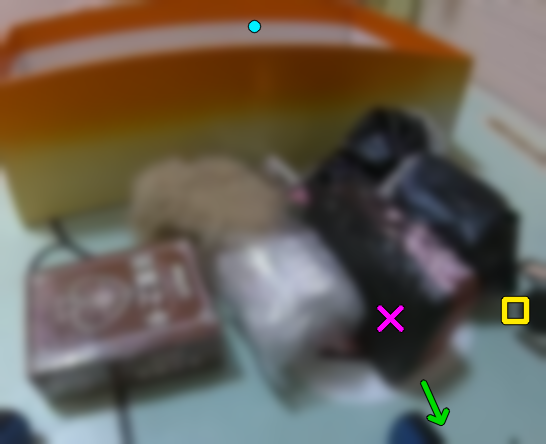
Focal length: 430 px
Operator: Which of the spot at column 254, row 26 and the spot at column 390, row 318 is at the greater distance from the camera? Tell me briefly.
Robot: The spot at column 254, row 26, I'd say.
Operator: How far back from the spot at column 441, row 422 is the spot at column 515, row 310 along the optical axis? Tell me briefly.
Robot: 4.4 centimetres behind.
